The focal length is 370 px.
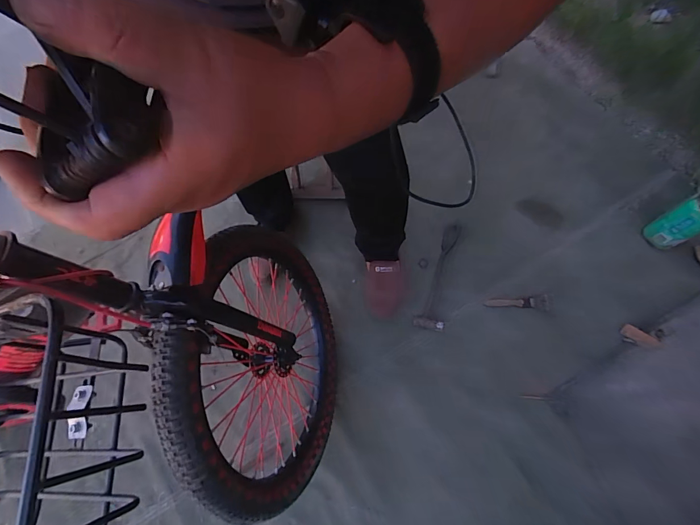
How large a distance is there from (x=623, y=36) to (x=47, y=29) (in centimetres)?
155.8

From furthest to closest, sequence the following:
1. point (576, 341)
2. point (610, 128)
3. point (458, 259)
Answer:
point (610, 128) > point (458, 259) > point (576, 341)

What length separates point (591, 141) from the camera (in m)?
1.135

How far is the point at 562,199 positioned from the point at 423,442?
77.9 centimetres

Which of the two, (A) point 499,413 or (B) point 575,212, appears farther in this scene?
(B) point 575,212

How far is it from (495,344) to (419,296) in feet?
0.671

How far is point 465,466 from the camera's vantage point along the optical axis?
0.778 m

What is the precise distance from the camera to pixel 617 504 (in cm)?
70.4

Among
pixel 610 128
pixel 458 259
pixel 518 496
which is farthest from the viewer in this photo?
pixel 610 128

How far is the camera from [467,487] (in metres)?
0.763

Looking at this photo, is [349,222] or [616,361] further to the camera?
[349,222]

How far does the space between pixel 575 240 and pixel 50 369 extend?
1086 millimetres

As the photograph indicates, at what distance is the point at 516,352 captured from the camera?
0.816 meters

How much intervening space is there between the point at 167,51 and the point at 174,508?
38.17 inches

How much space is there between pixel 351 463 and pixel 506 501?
31.7 cm

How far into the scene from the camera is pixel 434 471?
78.4 cm

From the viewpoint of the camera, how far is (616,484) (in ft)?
2.329

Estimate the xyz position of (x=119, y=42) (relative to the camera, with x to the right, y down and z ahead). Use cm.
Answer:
(-8.2, -7.8, 13.2)

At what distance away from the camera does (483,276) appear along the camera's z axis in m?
0.935

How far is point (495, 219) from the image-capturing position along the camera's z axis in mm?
1019

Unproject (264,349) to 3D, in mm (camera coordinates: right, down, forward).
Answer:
(-160, 162, 696)

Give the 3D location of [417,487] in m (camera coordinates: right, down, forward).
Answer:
(0.142, 0.471, 0.779)

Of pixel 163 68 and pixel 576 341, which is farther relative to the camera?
pixel 576 341
